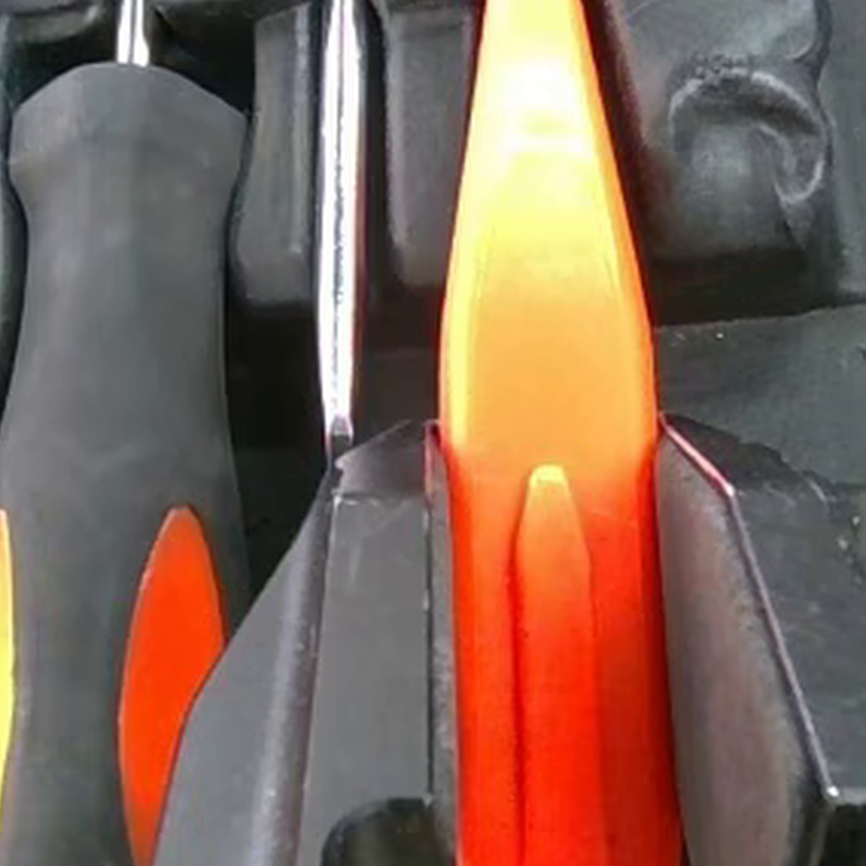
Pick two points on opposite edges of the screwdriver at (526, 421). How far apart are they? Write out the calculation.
Physical size ≈ 1.7 cm
Opposite edges: (441, 423), (657, 418)
Size in the image = √((657 − 441)² + (423 − 418)²) = 216 px
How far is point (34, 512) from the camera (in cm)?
10.4
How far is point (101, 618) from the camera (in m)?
0.100
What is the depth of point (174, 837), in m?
0.061
